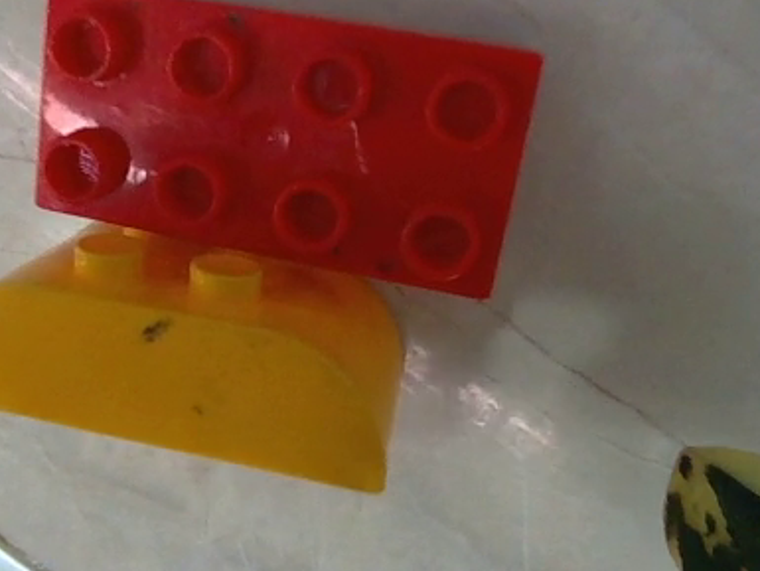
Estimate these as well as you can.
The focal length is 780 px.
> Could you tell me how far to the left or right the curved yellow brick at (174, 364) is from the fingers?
0.6 in to the left
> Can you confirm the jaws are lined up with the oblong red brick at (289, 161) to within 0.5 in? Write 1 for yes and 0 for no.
0
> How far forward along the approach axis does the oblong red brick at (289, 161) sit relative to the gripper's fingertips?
around 0.9 in
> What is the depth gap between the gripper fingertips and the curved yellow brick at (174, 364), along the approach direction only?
around 0.3 in
